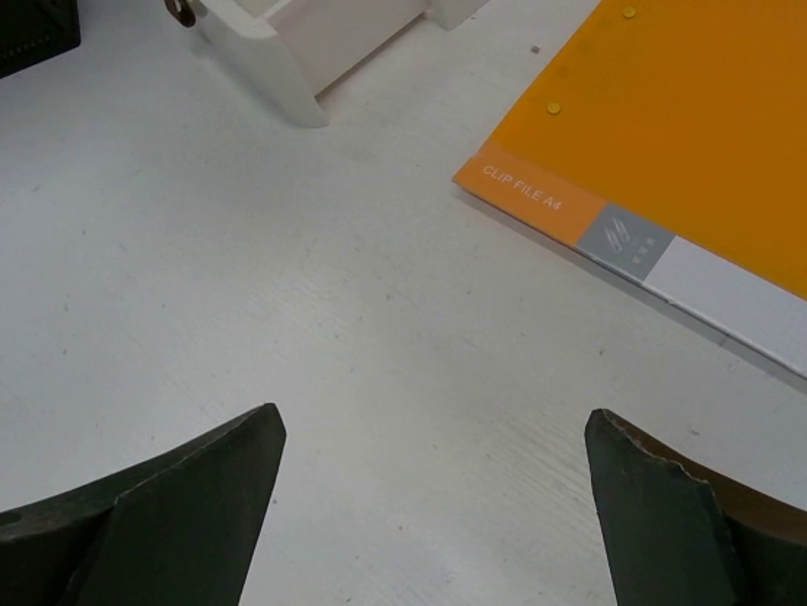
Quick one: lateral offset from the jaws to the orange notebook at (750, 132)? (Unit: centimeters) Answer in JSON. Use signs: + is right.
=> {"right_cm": 17.2}
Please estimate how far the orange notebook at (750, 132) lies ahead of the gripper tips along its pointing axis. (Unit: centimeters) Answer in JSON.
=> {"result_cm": 22.3}
